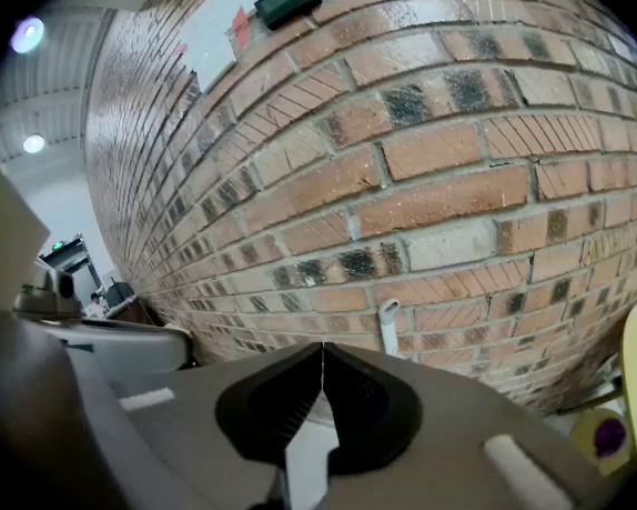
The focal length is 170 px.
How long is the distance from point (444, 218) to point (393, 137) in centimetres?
11.2

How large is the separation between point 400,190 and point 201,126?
36.5cm

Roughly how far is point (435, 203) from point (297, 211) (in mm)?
182

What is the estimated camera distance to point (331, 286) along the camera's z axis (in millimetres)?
273

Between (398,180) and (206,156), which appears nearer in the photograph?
(398,180)

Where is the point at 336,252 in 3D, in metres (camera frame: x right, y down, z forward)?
(0.027, -0.003, 0.244)

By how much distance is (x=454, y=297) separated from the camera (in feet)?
0.649

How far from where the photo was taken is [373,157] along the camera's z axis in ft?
0.571

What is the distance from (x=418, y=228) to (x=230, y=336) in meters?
0.670

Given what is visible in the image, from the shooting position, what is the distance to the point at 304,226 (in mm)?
248

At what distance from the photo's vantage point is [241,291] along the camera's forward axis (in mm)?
386

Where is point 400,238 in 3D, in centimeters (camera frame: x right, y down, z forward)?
(10.5, -2.2, 20.1)

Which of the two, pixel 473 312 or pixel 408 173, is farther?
pixel 473 312

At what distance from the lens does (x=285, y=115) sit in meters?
0.187

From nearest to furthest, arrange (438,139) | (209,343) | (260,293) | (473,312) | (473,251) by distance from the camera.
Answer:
1. (438,139)
2. (473,251)
3. (473,312)
4. (260,293)
5. (209,343)

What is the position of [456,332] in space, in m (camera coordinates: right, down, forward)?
(0.234, 0.131, 0.216)

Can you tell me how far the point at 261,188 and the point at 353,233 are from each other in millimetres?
158

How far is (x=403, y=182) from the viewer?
0.567 feet

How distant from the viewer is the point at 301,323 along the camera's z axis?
0.349 meters

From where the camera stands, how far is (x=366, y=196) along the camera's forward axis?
19.6 centimetres

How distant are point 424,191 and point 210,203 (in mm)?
370

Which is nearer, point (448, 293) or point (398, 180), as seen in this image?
point (398, 180)

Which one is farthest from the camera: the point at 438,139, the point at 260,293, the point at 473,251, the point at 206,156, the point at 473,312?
the point at 260,293
